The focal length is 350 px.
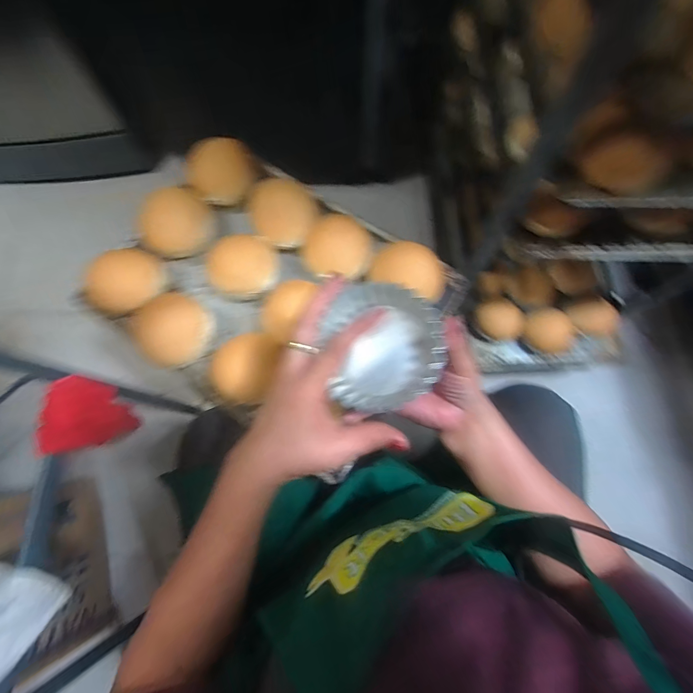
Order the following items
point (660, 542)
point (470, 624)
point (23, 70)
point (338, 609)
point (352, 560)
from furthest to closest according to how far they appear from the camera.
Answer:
point (23, 70) > point (660, 542) > point (352, 560) > point (338, 609) > point (470, 624)

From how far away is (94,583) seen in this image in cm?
70.4

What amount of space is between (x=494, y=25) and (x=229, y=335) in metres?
0.629

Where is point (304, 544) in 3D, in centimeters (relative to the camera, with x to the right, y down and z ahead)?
(-4.6, 21.9, 38.6)

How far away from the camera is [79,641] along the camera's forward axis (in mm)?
649

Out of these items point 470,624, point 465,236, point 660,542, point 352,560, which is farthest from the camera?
point 660,542

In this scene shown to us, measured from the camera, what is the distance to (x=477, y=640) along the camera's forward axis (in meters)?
0.223

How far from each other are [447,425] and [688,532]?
3.073 ft

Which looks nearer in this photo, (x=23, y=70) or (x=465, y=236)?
(x=465, y=236)

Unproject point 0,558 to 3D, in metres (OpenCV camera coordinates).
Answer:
(-0.452, 0.277, 0.456)

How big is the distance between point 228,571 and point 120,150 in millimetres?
1316

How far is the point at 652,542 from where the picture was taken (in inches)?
33.32

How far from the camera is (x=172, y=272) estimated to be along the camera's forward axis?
49.2cm

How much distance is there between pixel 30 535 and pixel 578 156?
76.1 cm

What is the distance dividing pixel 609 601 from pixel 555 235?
0.403m

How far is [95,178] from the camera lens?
3.742ft

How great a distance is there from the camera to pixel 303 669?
222mm

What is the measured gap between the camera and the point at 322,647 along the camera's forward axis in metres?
0.232

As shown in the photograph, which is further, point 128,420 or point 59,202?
point 59,202

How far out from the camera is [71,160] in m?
1.098

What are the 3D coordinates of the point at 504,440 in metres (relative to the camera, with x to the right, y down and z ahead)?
(0.148, 0.088, 0.328)

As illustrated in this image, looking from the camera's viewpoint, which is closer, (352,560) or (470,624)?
(470,624)

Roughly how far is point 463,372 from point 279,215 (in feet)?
1.099
